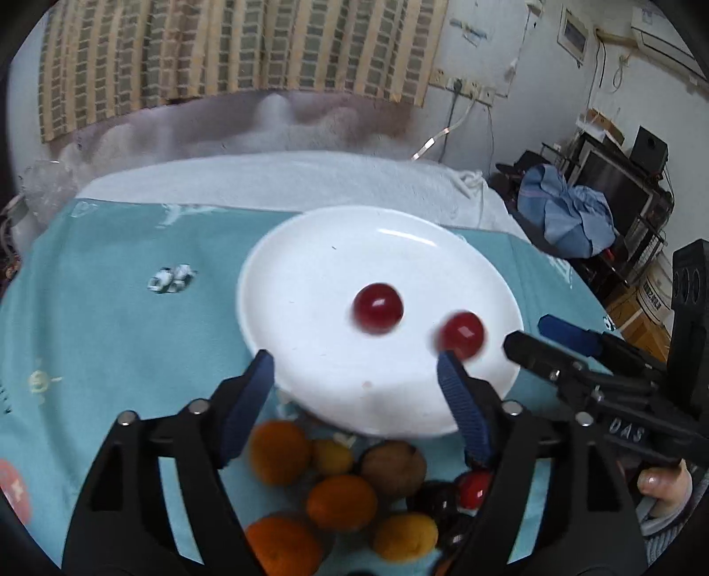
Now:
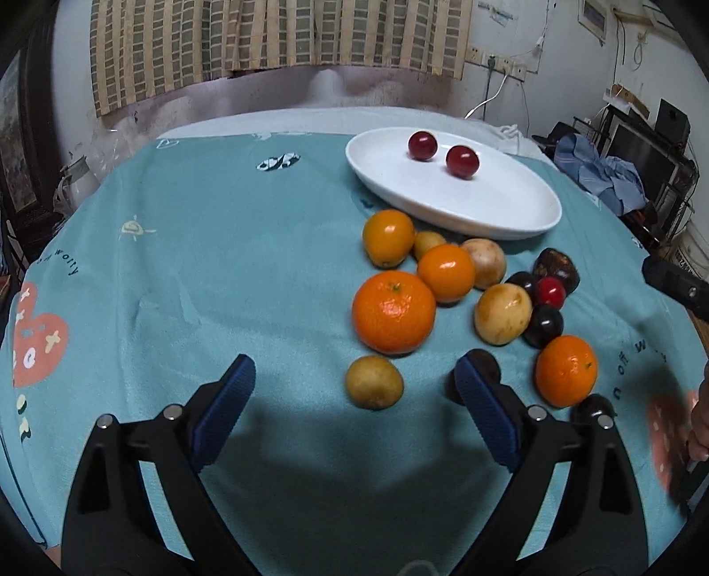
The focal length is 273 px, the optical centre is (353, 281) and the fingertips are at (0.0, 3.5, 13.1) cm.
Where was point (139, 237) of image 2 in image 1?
[45, 393]
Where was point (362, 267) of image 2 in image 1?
[246, 482]
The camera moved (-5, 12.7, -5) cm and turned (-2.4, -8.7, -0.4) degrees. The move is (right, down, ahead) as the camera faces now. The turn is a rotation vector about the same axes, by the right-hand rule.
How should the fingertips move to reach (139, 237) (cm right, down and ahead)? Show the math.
In image 1: (45, 393)
Lens distortion: too large to triangulate
Depth: about 18.5 cm
Right of the camera: about -19.1 cm
Down from the camera: about -3.9 cm
Offset = (right, down, depth) - fingertips = (-19.1, -3.9, 18.5) - (0.0, 3.5, 13.1) = (-19.1, -7.4, 5.4) cm
Would the fingertips close on that exact spot? no
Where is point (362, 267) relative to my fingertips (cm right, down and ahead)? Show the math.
In image 1: (246, 482)
Lens distortion: too large to triangulate
Depth: about 19.1 cm
Right of the camera = (x - centre x) * depth / focal length = (362 - 353) * 19.1 / 273 = 0.6 cm
Down from the camera = (y - centre y) * depth / focal length = (267 - 281) * 19.1 / 273 = -1.0 cm
Offset = (right, down, depth) - fingertips = (0.6, -1.0, 19.1) - (0.0, 3.5, 13.1) = (0.6, -4.5, 6.0) cm
Would the fingertips close on that exact spot? no
